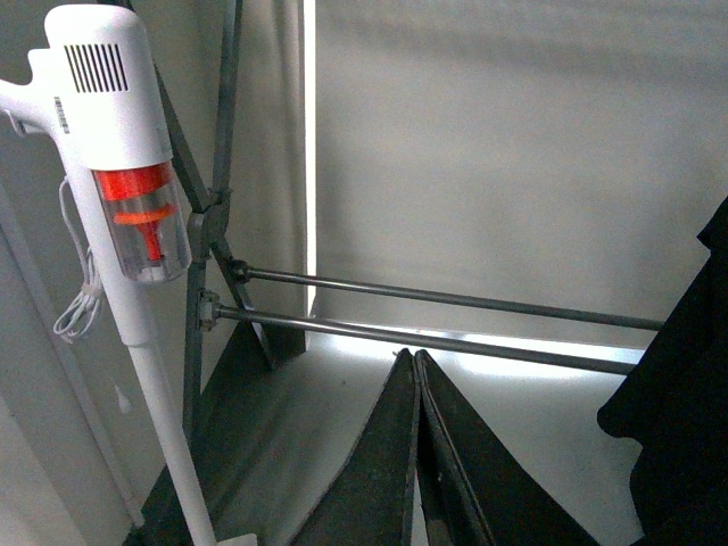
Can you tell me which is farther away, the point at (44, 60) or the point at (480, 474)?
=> the point at (44, 60)
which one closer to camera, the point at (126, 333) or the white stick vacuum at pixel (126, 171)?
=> the white stick vacuum at pixel (126, 171)
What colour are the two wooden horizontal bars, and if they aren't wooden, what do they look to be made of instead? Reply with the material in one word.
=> Metal
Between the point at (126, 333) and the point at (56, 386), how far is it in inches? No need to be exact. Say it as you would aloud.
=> eight inches
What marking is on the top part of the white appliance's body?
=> It has a row of thin dark vertical slits, like vents.
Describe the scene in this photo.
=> A white stick vacuum stands at the left of a plain, pale space. Behind it is a grey metal frame with two horizontal bars running across to the right. A dark object comes up from the bottom centre, and something black fills part of the right edge.
